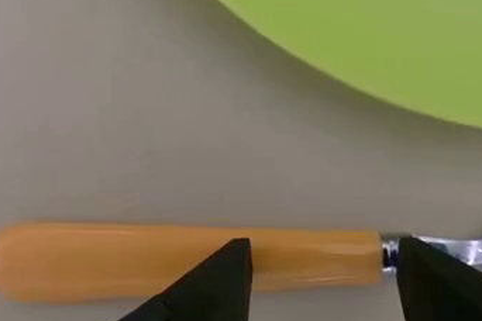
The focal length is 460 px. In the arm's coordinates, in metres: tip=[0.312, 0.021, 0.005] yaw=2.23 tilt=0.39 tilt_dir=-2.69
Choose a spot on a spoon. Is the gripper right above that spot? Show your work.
Spoon: pixel (360, 256)
Spot straight below the gripper: (318, 252)
Error right in the picture ≈ 0.011 m
Error up in the picture ≈ -0.001 m
Picture right, in the arm's axes = (cos(yaw), sin(yaw)) = (cos(2.23), sin(2.23)) = (-0.612, 0.790)
Picture up, in the arm's axes = (-sin(yaw), cos(yaw)) = (-0.790, -0.612)
Move = error right × picture right + error up × picture up = 0.011 × (-0.612, 0.790) + (-0.001) × (-0.790, -0.612) = (-0.006, 0.009) m
Target = tip + move = (0.312, 0.021) + (-0.006, 0.009) = (0.306, 0.030) m
Distance to move = √((-0.006)² + 0.009²) = 0.011 m
Lined up (within 0.02 m)? 0.011 < 0.02, so yes
